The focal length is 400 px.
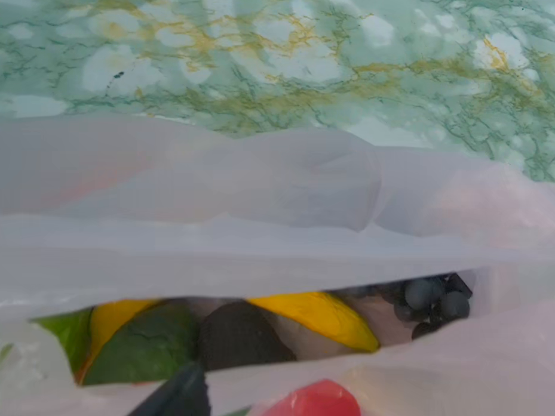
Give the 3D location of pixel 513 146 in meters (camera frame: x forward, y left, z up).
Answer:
(0.298, -0.197, 0.047)

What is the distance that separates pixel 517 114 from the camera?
30.1cm

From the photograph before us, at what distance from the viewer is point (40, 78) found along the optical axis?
0.370 meters

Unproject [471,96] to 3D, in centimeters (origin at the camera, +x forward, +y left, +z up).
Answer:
(31.1, -16.6, 9.0)

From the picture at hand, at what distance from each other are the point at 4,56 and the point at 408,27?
325 millimetres

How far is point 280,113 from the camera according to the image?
13.24 inches

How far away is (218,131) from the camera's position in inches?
13.41

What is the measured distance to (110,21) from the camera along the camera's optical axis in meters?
0.372

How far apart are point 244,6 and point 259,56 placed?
49 millimetres

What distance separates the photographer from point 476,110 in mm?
308

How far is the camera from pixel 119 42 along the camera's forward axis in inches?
14.44

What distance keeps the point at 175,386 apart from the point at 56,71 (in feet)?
1.122

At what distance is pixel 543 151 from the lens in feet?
0.960

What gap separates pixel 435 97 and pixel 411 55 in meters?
0.043

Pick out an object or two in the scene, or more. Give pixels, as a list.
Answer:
- fruits (146, 343)
